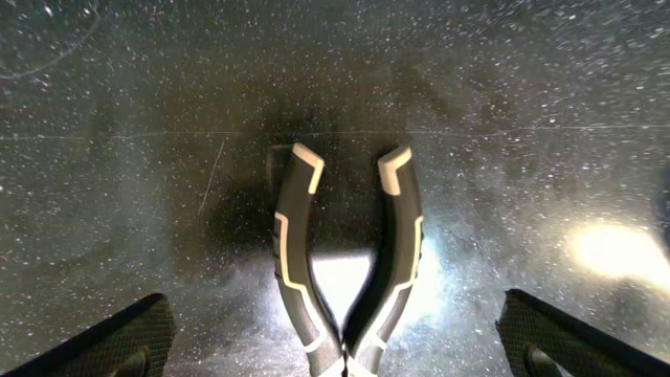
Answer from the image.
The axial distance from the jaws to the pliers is 0.022 m.
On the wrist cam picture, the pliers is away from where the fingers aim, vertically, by 0.046 m down.
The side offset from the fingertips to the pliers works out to 0.004 m to the right.
